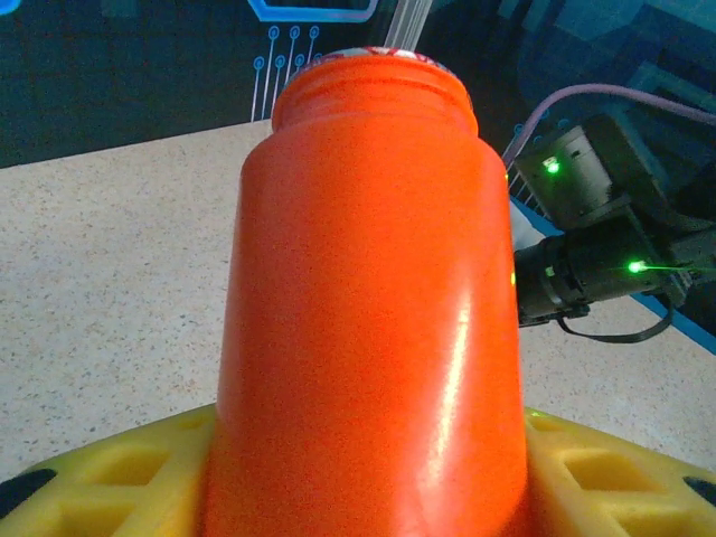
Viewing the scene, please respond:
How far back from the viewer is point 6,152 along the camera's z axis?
0.427 m

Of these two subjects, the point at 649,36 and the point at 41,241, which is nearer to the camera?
the point at 41,241

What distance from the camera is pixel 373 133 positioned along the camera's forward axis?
2.52 inches

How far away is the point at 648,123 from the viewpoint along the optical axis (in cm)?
56.8

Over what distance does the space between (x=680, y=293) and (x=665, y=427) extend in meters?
0.262

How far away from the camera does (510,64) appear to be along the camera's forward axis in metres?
0.654

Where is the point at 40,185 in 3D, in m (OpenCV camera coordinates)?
(-0.318, -0.083, 0.433)

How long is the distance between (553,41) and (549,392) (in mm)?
482

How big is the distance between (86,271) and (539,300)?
38.0 centimetres

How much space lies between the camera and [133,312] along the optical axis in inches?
14.34

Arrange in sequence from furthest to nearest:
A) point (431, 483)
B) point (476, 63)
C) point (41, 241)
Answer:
1. point (476, 63)
2. point (41, 241)
3. point (431, 483)

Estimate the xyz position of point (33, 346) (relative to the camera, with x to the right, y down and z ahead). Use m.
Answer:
(-0.241, 0.058, 0.320)

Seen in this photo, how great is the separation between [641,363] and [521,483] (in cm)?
54.8

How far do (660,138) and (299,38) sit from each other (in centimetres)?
50.5

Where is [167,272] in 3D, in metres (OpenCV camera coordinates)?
(-0.177, 0.004, 0.403)

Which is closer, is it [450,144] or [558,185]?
[450,144]

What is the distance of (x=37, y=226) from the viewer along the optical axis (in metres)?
0.397

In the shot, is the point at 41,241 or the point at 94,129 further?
the point at 94,129

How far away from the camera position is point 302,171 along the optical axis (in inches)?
2.58

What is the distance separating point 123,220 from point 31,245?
7.9 centimetres

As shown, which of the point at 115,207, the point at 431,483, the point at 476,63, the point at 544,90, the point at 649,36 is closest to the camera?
the point at 431,483

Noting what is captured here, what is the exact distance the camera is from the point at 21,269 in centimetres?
36.2

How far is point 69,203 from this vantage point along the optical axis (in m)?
0.427
